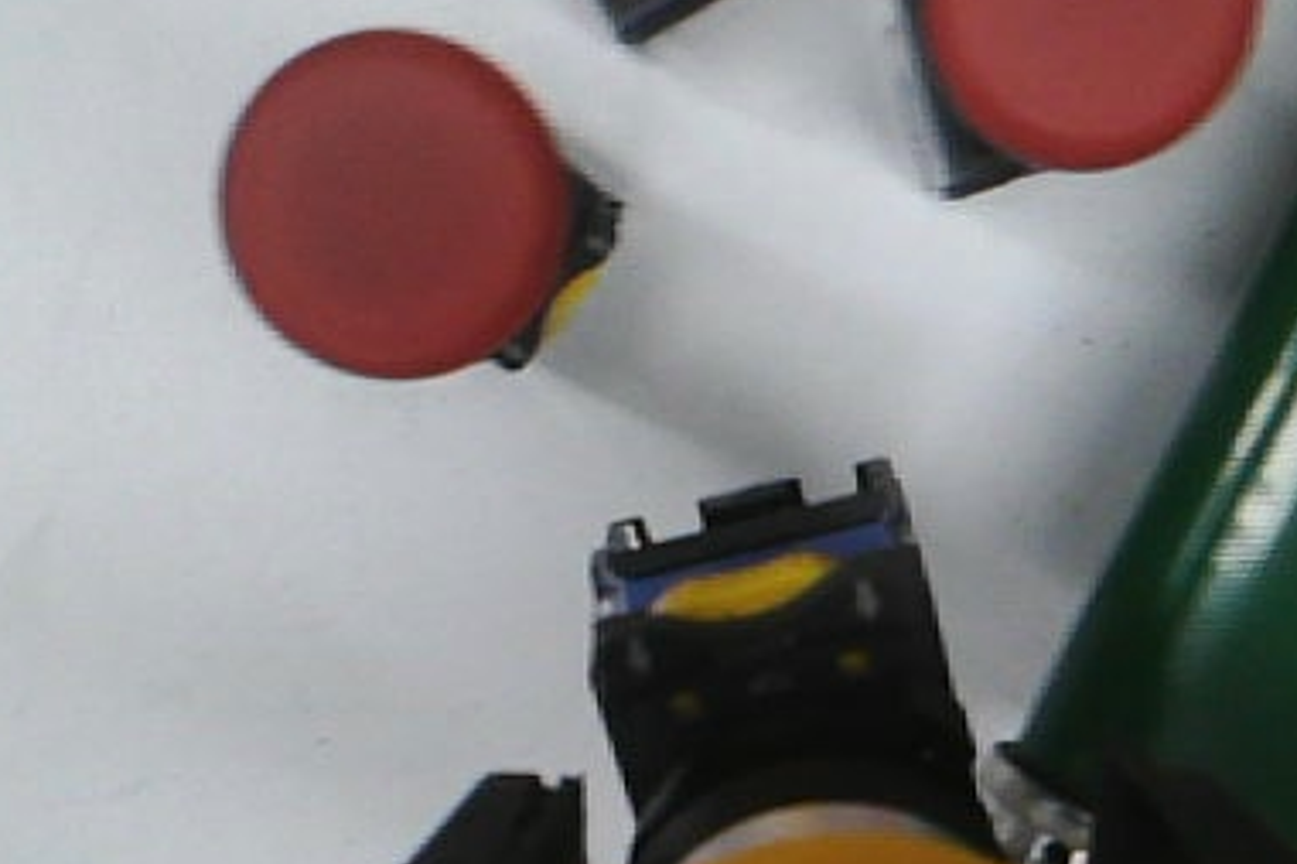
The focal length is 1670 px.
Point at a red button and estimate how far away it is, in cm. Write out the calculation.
Location: (394, 175)
Endpoints: (270, 81), (519, 329)
Apparent size = √((519 - 270)² + (329 - 81)²) = 351 px
True size ≈ 3.8 cm
Distance from the camera = focal length · true size / apparent size = 1670 · 3.8 / 351 = 18.1 cm
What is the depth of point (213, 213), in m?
0.26
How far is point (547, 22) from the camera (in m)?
0.26
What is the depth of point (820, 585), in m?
0.14
